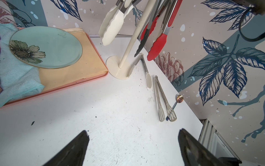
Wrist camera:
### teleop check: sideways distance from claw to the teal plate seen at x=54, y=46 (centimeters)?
Left by 29.6 cm

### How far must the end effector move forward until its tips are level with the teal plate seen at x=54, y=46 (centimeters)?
31.3 cm

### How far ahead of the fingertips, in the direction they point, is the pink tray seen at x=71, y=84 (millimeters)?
218 mm

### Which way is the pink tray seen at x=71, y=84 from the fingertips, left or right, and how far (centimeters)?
Left by 20.6 cm

